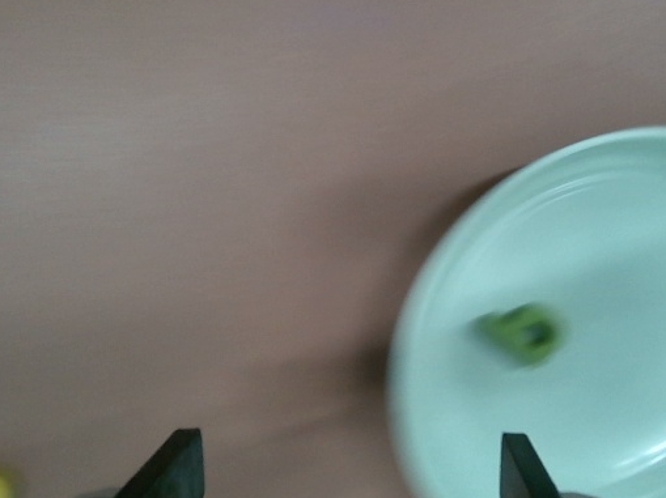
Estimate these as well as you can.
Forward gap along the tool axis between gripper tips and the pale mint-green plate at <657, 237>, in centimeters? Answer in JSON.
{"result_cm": 6.1}
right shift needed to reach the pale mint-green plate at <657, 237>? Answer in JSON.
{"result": true}
